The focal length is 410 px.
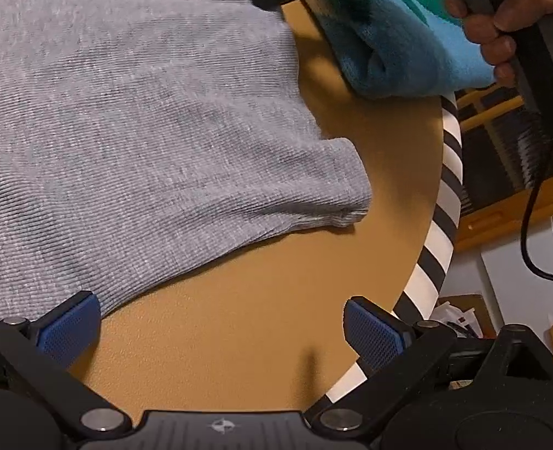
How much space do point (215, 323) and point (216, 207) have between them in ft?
0.171

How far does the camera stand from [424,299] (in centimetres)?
24.8

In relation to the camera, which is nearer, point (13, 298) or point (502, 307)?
point (13, 298)

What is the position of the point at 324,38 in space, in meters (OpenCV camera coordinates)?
(0.038, -0.137, 0.279)

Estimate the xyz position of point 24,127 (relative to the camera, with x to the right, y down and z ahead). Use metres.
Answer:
(-0.107, -0.041, 0.148)

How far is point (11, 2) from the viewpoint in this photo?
0.514 ft

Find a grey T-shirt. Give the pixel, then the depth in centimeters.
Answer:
(28, 68), 15.5 centimeters

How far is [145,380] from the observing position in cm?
15.1

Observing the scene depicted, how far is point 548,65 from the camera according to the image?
0.540 feet

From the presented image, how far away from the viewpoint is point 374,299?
22.5 centimetres

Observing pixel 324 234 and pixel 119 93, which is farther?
pixel 324 234

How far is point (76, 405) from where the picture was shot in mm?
62

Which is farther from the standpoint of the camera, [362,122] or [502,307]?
[502,307]

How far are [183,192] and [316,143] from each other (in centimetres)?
8.8

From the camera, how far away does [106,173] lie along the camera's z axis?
0.162 m

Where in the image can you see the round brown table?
[247, 303]

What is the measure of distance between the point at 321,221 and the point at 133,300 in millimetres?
105

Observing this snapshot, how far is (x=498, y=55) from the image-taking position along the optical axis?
18.1 cm

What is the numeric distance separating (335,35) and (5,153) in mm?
229
